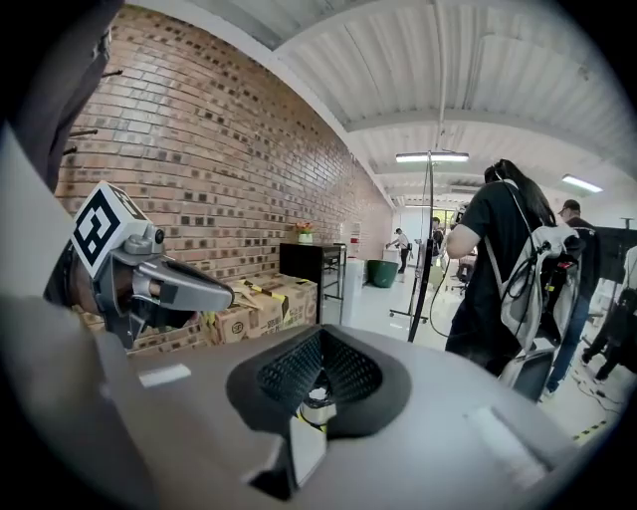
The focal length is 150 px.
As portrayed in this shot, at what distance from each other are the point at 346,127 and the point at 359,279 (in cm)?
224.1

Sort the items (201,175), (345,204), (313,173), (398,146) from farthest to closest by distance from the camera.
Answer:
(398,146) → (345,204) → (313,173) → (201,175)

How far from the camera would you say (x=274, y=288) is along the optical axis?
79.2 centimetres

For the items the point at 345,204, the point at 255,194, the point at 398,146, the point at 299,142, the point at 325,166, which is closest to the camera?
the point at 255,194

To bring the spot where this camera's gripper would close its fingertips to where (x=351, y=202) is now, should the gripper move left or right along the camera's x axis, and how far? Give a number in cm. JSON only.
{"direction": "right", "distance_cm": 48.5}

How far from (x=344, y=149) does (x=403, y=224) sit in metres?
3.29

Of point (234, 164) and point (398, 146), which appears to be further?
point (398, 146)

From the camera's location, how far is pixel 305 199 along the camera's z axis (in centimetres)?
132.7

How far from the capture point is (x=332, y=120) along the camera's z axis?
5.019 ft

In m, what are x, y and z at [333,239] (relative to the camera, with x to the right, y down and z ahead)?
(0.164, -0.151, 1.846)

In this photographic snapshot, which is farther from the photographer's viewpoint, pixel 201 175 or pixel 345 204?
pixel 345 204

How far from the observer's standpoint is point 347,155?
1.98m

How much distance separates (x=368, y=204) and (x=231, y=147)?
9.020 ft

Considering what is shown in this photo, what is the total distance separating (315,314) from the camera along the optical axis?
3.008ft

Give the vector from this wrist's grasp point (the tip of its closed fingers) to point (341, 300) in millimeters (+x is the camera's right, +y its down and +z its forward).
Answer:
(189, 361, 1141)

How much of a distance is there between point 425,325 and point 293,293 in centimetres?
194.2

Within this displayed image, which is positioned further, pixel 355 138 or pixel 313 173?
pixel 355 138

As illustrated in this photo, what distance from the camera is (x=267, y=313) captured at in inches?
23.21

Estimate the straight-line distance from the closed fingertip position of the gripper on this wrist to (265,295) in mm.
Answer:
658

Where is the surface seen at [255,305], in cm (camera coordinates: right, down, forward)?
(-26.3, 21.6, 56.3)

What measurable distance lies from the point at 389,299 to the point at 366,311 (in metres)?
0.72

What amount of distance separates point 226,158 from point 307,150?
31.65 inches

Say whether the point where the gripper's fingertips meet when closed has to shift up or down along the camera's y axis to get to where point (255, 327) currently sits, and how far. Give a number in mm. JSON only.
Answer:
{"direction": "down", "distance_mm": 249}

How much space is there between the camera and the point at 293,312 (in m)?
0.74

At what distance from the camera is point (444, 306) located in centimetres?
210.2

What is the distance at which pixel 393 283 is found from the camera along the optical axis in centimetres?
349.6

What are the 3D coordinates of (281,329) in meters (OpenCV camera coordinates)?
(-0.189, 0.372, 0.668)
